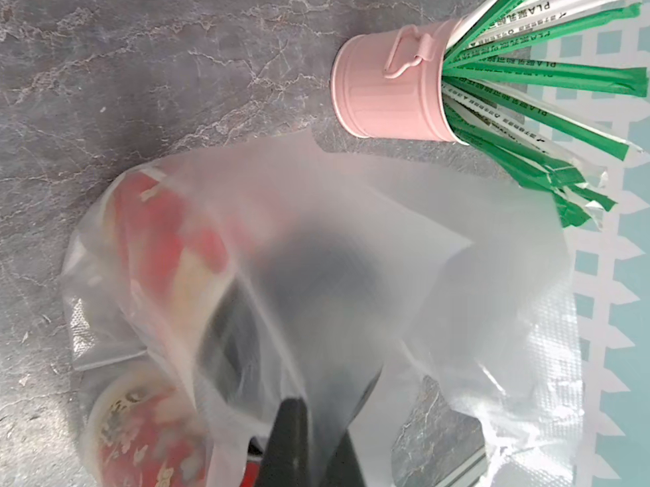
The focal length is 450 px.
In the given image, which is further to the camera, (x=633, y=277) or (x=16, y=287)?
(x=633, y=277)

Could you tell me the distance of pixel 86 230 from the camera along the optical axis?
0.263 meters

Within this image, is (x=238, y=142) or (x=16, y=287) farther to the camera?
(x=238, y=142)

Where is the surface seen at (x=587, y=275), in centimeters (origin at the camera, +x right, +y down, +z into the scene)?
(38.5, 3.9, 68.9)

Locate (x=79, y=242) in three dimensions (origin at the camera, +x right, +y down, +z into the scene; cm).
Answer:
(-14.9, -0.2, 26.5)

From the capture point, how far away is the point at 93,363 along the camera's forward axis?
29.0cm

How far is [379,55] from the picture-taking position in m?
0.353

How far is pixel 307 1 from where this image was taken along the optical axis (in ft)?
1.154

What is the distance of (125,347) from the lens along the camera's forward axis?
0.967 feet

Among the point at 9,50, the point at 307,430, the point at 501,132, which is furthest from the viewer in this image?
the point at 501,132

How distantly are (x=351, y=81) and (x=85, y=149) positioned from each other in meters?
0.217

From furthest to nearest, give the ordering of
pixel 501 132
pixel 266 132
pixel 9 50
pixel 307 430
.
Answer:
pixel 266 132, pixel 501 132, pixel 9 50, pixel 307 430

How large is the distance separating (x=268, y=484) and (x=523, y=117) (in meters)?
0.369

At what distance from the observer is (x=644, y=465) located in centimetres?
67.1

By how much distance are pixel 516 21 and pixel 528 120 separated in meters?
0.079

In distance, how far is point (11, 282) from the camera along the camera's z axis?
25.2 centimetres

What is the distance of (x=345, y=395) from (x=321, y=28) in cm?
33.5

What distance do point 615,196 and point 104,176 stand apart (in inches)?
26.17

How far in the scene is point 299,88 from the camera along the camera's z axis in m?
0.364

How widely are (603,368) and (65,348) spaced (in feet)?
2.300

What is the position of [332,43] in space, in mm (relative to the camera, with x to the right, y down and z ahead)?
(7, -170, 381)

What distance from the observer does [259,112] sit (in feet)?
1.121

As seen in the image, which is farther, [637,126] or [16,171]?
[637,126]
